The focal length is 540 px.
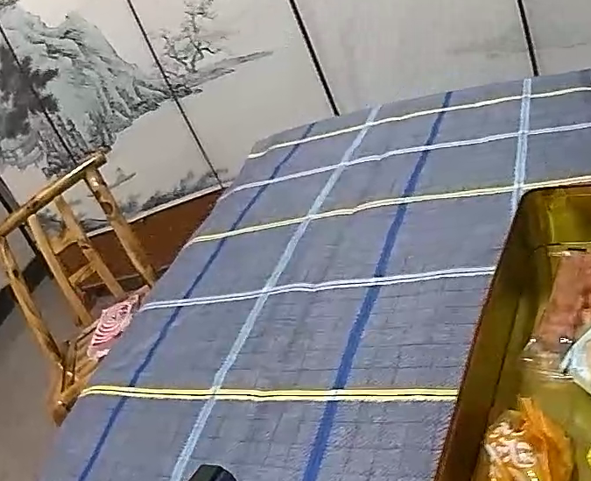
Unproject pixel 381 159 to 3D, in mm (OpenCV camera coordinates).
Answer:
(91, -88, 581)

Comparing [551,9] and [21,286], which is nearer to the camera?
[551,9]

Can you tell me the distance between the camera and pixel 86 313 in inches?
52.65

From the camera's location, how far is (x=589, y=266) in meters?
0.286

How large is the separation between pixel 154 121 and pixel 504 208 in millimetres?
1404

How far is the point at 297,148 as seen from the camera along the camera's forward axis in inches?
28.90

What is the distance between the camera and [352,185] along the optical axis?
56.0cm

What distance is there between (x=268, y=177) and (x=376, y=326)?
366 millimetres

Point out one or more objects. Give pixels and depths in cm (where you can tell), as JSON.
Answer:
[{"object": "wooden rack", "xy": [66, 261]}, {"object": "orange crinkly packet", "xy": [525, 458], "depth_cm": 19.3}, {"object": "pink biscuit packet", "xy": [578, 292], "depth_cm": 27.4}]

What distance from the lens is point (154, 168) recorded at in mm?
1741

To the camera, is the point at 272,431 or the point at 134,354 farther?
the point at 134,354

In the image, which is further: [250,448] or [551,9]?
[551,9]

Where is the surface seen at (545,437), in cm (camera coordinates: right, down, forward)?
(10.4, 8.4, 20.0)

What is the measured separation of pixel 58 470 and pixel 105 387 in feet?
0.291

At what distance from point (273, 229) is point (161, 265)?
1524 mm

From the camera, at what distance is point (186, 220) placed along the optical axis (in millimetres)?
1824

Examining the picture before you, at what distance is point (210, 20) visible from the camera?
4.367 feet

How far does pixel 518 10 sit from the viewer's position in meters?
1.014
